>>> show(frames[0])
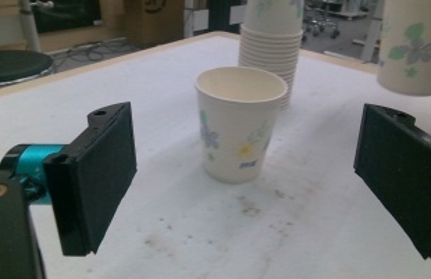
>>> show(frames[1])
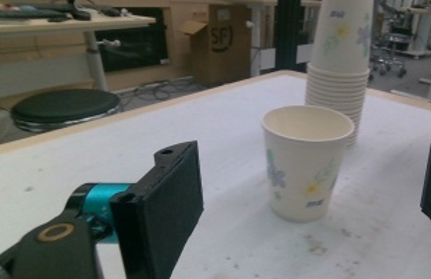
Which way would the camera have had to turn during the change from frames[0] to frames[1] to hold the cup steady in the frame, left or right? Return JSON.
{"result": "right"}

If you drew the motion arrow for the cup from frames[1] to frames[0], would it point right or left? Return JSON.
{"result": "left"}

